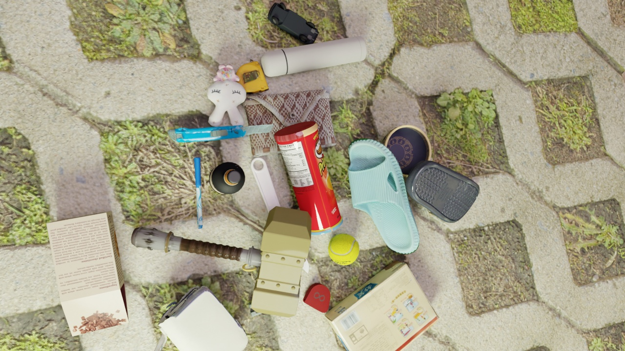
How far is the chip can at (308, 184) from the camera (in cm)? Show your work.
Edge pixels: (294, 124), (322, 233)
Real span across the line of sight ≈ 22.5 cm
Span in the image = √((322 - 294)² + (233 - 124)²) = 113 px
Focal length ≈ 450 px
Depth = focal length × real span / span in the image = 450 × 22.5 / 113 = 89.6 cm
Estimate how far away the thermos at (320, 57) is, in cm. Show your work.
Edge pixels: (261, 65), (366, 48)
Real span across the line of sight ≈ 22.5 cm
Span in the image = √((366 - 261)² + (65 - 48)²) = 106 px
Depth = focal length × real span / span in the image = 450 × 22.5 / 106 = 95.5 cm
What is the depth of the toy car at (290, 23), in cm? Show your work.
Edge pixels: (270, 8), (316, 39)
Real span across the line of sight ≈ 11.6 cm
Span in the image = √((316 - 270)² + (39 - 8)²) = 55 px
Depth = focal length × real span / span in the image = 450 × 11.6 / 55 = 94.9 cm
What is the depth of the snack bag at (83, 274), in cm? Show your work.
Edge pixels: (79, 217), (99, 330)
Real span across the line of sight ≈ 20.6 cm
Span in the image = √((99 - 79)² + (330 - 217)²) = 115 px
Depth = focal length × real span / span in the image = 450 × 20.6 / 115 = 80.6 cm
